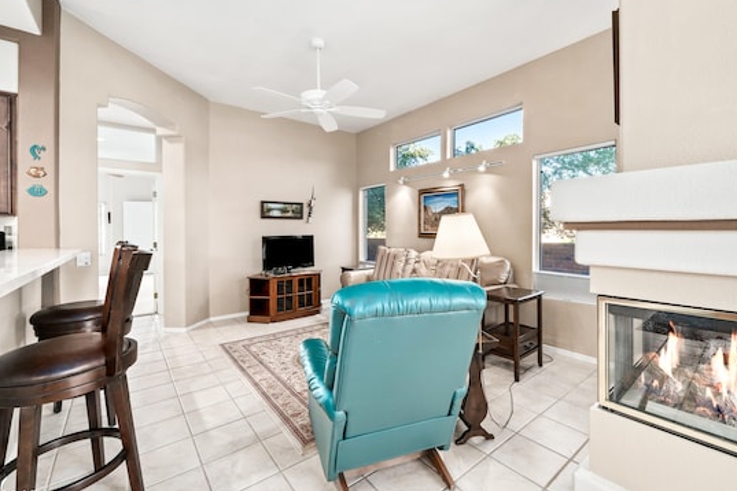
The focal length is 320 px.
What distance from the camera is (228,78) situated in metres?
3.89

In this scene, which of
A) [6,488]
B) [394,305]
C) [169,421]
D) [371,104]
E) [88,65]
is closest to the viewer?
[394,305]

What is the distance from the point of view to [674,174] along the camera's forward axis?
126 cm

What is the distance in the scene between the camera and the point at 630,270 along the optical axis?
4.84ft

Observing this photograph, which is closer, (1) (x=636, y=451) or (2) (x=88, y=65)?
(1) (x=636, y=451)

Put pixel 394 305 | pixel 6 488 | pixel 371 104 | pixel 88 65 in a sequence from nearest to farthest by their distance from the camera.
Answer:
pixel 394 305, pixel 6 488, pixel 88 65, pixel 371 104

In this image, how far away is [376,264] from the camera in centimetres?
510

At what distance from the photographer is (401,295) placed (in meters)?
1.30

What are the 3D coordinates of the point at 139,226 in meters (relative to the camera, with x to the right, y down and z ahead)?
(-5.90, -0.50, 8.12)

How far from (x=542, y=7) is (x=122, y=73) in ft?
13.1

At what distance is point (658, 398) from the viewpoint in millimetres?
1479

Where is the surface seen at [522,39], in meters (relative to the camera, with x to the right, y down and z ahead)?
(1.51, -2.04, 3.15)

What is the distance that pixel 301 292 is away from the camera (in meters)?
5.07

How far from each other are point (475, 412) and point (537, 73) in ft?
11.5

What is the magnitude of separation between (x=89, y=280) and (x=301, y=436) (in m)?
2.37

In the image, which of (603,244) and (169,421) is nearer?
(603,244)

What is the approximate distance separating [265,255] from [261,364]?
2016mm

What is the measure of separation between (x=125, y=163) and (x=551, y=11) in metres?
5.40

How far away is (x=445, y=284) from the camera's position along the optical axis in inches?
55.6

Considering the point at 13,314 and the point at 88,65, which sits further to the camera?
the point at 88,65

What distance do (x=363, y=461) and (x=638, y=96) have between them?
2.08 metres

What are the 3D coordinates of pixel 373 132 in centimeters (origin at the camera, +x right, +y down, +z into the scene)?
(9, -209, 584)

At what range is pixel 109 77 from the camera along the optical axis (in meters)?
2.99
